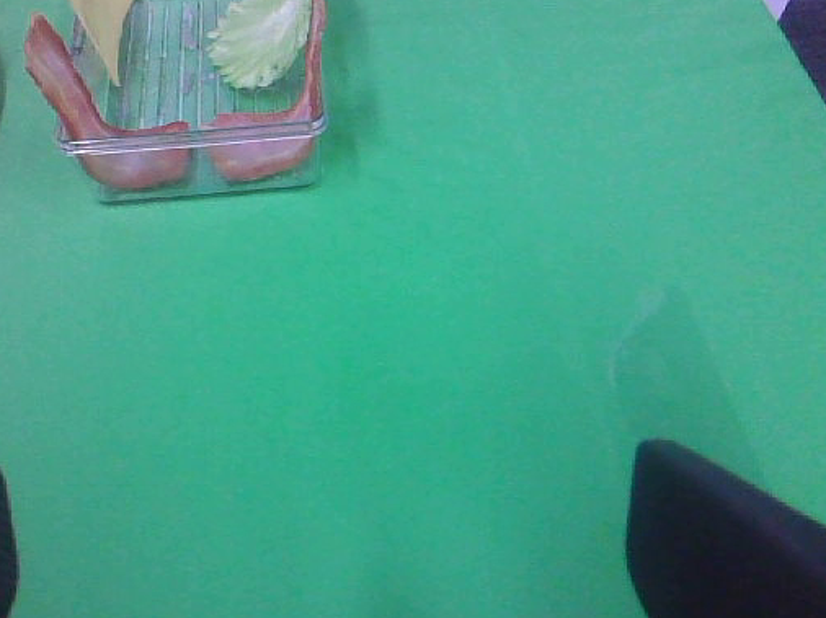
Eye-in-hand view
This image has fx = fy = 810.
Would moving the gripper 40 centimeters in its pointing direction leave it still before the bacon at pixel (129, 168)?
No
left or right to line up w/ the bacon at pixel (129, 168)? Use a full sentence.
The side of the gripper that the bacon at pixel (129, 168) is on is the left.
